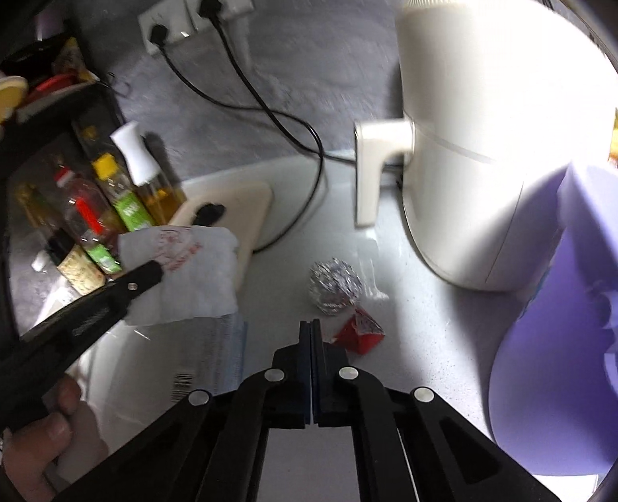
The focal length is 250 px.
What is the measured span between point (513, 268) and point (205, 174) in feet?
1.518

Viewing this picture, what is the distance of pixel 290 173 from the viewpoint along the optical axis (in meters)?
0.374

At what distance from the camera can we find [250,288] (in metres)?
0.265

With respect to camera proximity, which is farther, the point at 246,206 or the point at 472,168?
the point at 246,206

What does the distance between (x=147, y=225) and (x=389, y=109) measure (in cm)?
42.7

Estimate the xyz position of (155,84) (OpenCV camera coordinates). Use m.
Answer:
(-0.247, -0.276, 0.270)

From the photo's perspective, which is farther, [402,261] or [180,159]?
[180,159]

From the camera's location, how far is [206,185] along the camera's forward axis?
40.6 cm

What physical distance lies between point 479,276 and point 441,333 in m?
0.060

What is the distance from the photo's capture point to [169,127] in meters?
0.332

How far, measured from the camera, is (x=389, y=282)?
0.770ft

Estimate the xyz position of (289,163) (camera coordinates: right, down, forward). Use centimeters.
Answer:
(-3.0, -13.7, 36.7)

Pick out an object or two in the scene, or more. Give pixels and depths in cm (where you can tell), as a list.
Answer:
- white air fryer (465, 169): 13.3 cm
- red folded wrapper (360, 334): 18.1 cm
- purple bin (565, 348)
- crumpled foil ball (334, 285): 20.5 cm

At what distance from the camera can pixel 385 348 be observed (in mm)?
188

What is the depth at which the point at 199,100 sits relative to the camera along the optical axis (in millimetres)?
299

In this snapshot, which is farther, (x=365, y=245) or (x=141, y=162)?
(x=141, y=162)

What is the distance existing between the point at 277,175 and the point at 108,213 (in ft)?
0.964

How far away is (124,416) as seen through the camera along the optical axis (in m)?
0.163
